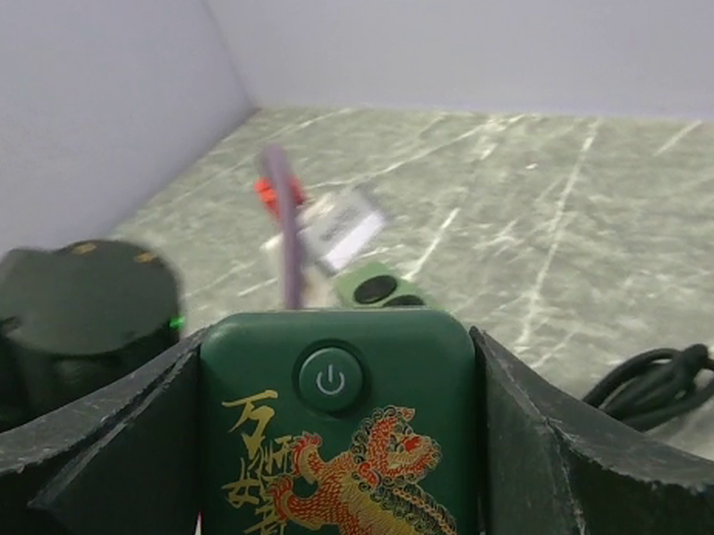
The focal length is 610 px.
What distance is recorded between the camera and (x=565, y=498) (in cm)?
7.4

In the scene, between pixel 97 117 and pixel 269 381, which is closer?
pixel 269 381

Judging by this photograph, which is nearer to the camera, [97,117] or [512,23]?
[512,23]

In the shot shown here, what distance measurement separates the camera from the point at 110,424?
0.088m

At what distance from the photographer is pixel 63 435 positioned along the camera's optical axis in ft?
0.272

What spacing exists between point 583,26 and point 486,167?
0.157 meters

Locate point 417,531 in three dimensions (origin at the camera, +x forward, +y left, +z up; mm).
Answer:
(114, -11, -50)

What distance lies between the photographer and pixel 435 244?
0.550m

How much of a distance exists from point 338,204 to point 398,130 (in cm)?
50.2

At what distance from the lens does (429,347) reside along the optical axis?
0.119 metres

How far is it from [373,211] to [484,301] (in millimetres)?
233

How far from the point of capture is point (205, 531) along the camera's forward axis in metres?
0.119

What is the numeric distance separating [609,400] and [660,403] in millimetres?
29

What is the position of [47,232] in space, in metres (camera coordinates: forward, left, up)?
(0.805, 0.412, 0.047)

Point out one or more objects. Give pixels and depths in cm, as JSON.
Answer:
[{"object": "dark green power cube", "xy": [340, 449], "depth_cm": 11.7}]

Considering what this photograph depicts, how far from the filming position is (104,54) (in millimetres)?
816

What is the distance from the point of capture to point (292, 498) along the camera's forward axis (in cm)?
11.6

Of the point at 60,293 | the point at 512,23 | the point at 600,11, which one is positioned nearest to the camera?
the point at 60,293
